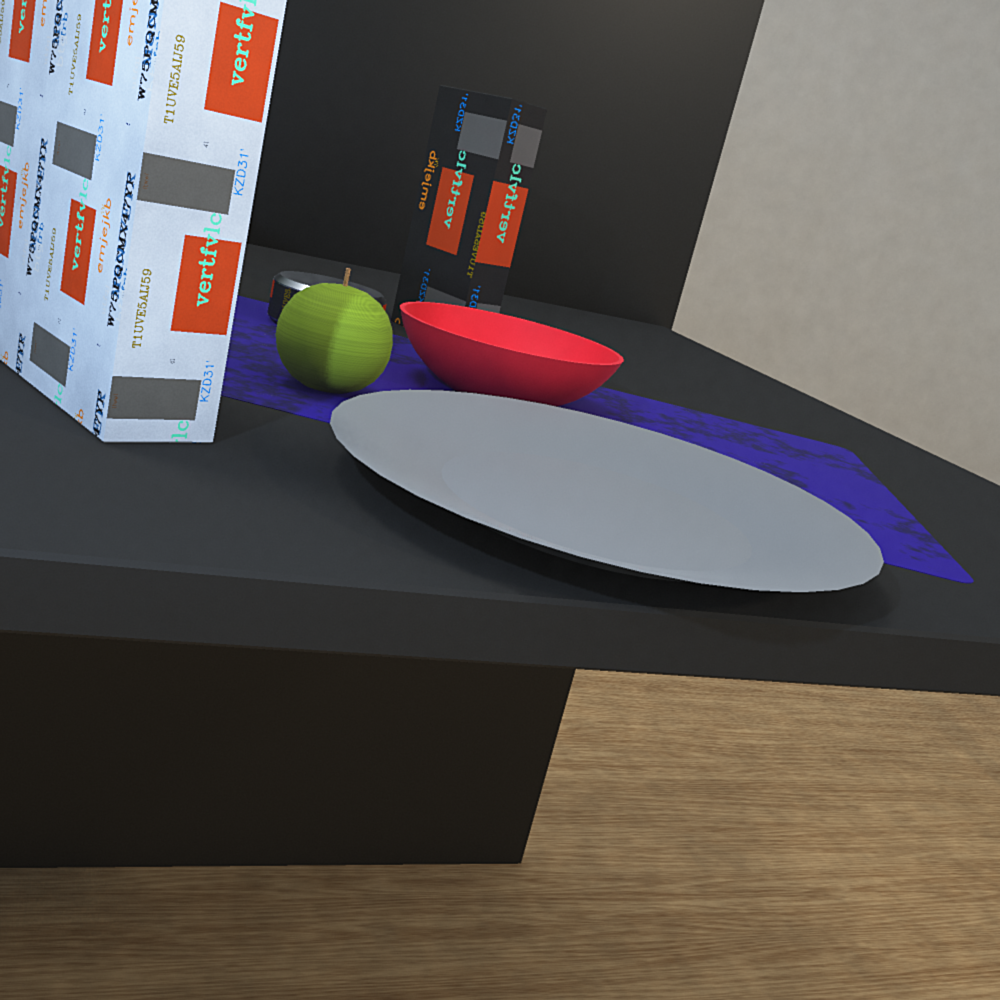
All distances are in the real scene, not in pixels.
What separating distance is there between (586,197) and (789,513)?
841 millimetres

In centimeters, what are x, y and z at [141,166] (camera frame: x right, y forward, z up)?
(-14.1, 44.0, 13.1)

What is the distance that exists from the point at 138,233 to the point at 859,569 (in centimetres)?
33.6

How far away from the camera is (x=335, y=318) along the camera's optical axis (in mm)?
619

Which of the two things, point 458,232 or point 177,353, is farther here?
point 458,232

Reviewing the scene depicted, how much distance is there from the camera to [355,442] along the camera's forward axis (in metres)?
0.497

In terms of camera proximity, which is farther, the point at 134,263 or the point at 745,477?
the point at 745,477

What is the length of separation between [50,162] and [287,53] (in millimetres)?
745

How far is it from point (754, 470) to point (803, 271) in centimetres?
383.2

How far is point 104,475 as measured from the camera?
438 mm

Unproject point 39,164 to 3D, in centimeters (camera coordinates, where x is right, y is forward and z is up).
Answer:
(-21.1, 51.2, 15.4)

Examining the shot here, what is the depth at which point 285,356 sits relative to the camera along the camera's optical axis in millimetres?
633

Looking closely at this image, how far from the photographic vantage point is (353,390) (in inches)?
25.44

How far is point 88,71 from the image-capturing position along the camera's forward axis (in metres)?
0.472

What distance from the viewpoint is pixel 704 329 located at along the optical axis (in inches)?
168.45

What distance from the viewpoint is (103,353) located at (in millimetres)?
470

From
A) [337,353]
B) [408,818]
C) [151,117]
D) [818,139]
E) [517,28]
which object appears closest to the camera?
[151,117]
